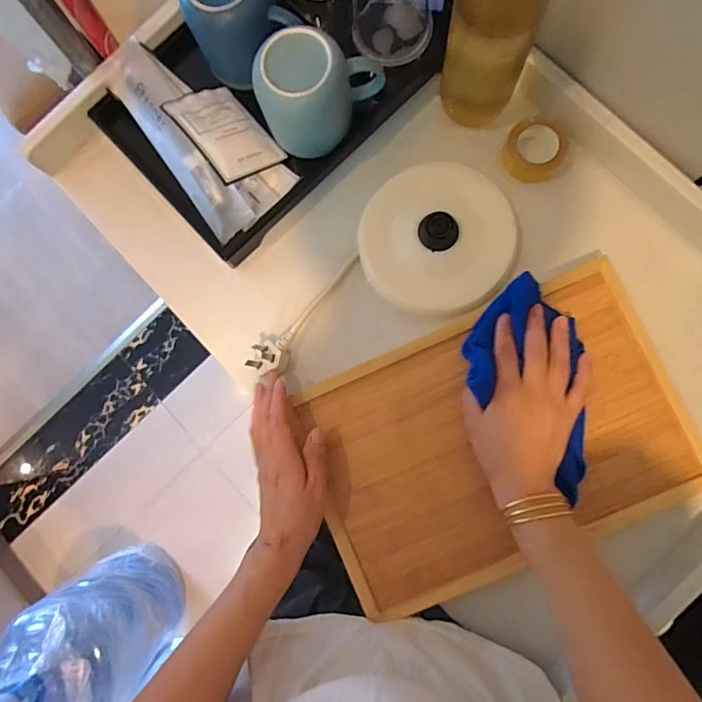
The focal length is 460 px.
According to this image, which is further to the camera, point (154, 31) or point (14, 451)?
point (14, 451)

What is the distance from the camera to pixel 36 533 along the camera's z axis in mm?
1300

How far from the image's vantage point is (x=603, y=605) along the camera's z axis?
0.31m

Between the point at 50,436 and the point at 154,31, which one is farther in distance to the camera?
the point at 50,436

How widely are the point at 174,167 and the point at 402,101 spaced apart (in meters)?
0.24

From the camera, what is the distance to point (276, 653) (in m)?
0.37

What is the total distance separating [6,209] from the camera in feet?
4.71

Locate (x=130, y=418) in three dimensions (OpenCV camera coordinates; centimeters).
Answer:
(-64.2, 19.5, 133.3)

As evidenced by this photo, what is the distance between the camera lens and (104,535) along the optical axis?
1.31m

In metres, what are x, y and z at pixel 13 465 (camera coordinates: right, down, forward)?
(-1.000, 0.338, 1.358)

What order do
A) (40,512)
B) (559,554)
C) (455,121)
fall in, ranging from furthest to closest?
1. (40,512)
2. (455,121)
3. (559,554)

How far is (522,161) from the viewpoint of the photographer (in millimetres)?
444

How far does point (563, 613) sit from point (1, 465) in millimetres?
1580

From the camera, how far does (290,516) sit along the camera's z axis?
37.4 centimetres

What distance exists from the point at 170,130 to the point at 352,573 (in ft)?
1.49

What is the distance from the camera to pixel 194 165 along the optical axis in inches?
17.67

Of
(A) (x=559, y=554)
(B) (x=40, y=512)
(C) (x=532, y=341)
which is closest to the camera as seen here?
(A) (x=559, y=554)

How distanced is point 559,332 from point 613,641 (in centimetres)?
22.5

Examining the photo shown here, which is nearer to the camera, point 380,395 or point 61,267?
point 380,395

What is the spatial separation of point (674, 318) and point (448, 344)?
0.721 feet

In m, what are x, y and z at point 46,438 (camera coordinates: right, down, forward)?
(-0.904, 0.260, 1.362)

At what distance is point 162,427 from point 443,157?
1.17m

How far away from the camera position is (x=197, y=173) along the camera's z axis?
45.0cm
